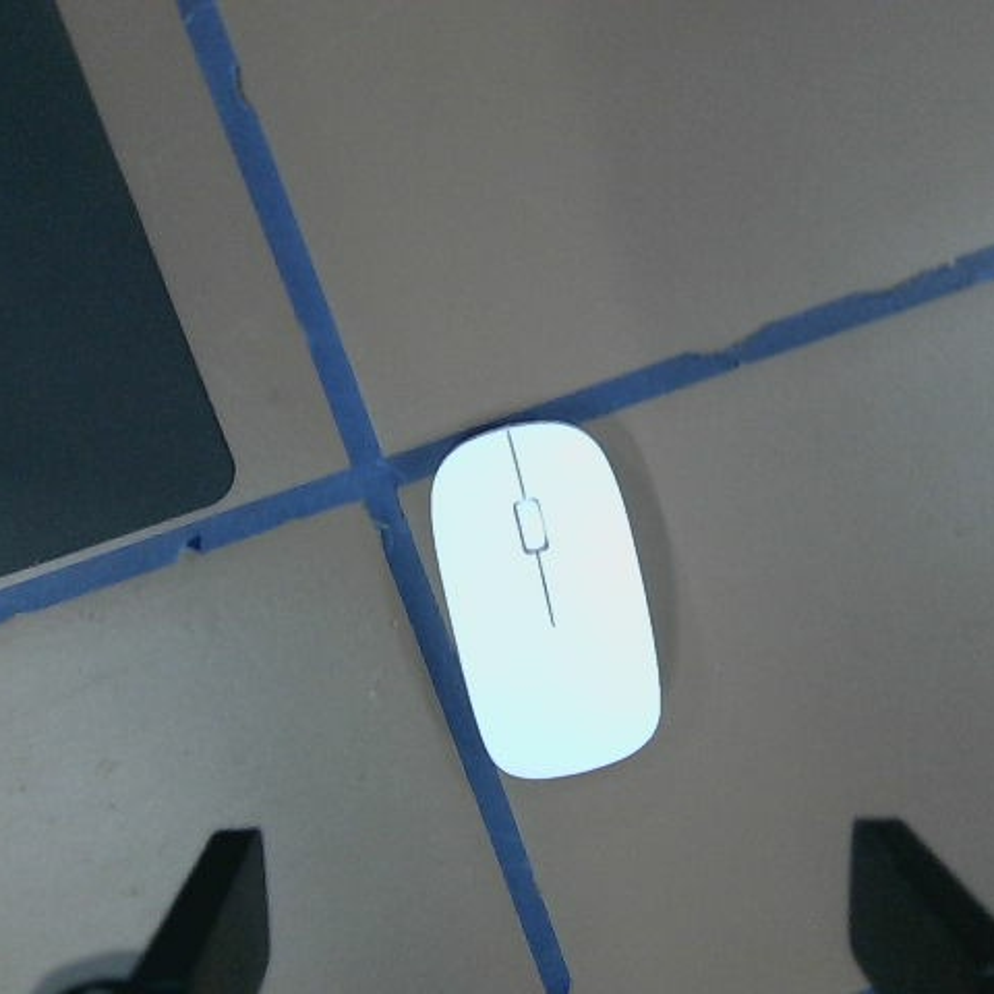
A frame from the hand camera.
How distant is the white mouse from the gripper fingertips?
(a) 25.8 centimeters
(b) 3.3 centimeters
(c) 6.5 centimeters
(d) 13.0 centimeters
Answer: d
